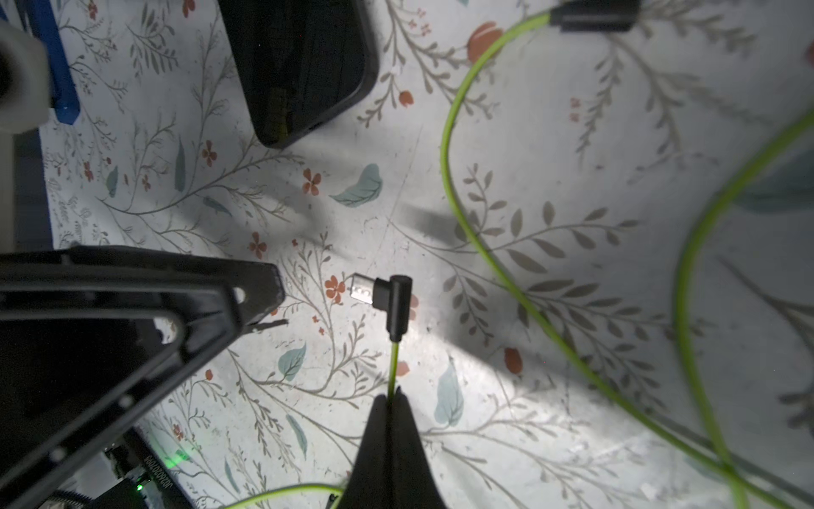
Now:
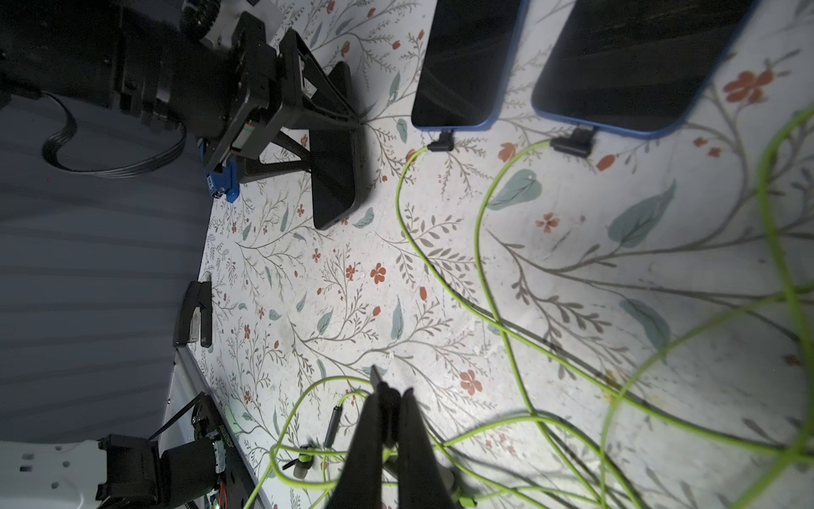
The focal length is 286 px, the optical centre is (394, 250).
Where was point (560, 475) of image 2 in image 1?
out of view
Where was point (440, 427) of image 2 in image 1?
out of view
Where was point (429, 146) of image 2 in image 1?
[553, 16]
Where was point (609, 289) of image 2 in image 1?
out of view
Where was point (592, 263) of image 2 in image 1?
out of view
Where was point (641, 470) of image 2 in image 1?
out of view
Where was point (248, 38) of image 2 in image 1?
moved
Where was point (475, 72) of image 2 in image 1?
out of view
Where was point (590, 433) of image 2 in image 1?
out of view
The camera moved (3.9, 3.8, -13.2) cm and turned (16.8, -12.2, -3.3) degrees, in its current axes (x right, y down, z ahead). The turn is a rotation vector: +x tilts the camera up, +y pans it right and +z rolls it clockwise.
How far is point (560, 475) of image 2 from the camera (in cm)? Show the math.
In image 1: out of view, so can't triangulate
Estimated depth ~ 14.3 cm
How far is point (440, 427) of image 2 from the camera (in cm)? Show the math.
In image 1: out of view, so can't triangulate
Estimated depth ~ 18.9 cm
